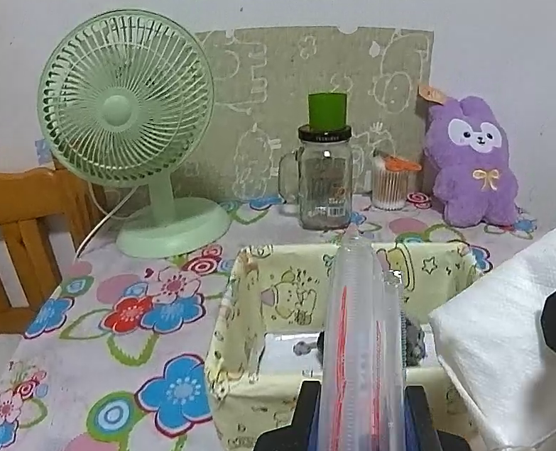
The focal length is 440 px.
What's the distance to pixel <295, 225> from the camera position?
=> 25.1 in
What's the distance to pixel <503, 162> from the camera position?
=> 23.5 in
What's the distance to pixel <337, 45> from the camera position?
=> 25.3 in
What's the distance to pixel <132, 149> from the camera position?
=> 18.9 in
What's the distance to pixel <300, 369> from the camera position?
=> 13.9 in
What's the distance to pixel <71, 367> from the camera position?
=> 15.2 in
